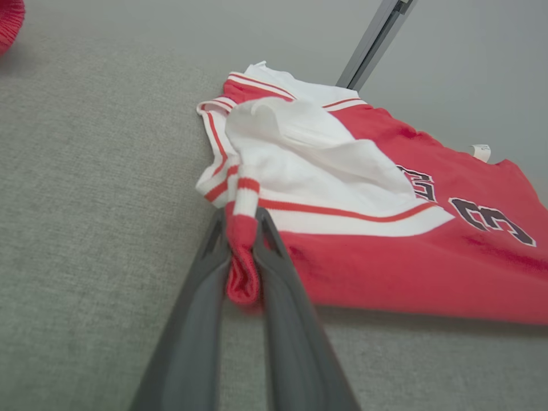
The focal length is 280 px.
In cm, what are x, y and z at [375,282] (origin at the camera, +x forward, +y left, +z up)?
(14.8, -5.2, -4.0)

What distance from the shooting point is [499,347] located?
0.594 ft

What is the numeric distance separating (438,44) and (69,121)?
2.390 ft

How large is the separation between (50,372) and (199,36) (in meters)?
0.636

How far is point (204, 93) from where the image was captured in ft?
0.821

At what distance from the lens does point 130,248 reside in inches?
5.12

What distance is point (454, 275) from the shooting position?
6.72 inches

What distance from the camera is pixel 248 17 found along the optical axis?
568 mm

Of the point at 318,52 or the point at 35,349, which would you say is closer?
the point at 35,349

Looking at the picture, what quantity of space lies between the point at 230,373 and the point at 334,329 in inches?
2.26

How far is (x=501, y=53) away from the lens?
0.630 m

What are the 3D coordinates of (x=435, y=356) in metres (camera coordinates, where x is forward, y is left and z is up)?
(0.159, -0.088, -0.083)

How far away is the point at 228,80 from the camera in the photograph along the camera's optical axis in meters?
0.271

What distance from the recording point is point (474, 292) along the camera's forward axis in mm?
170

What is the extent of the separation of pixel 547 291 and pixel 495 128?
0.748m
